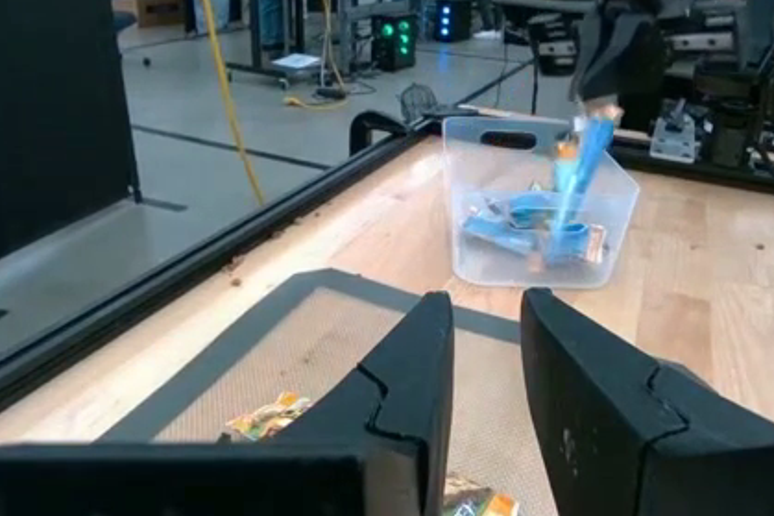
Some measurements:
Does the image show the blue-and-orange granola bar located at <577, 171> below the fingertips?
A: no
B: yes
A
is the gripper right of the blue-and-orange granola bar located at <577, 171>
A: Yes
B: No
B
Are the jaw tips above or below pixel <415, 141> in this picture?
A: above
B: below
B
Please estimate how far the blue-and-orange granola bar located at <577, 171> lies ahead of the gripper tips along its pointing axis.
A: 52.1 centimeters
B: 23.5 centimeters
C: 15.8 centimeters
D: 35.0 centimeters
D
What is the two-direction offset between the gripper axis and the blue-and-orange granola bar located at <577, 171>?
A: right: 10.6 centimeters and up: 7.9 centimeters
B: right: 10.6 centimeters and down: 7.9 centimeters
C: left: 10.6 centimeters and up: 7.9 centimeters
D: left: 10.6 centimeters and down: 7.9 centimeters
B
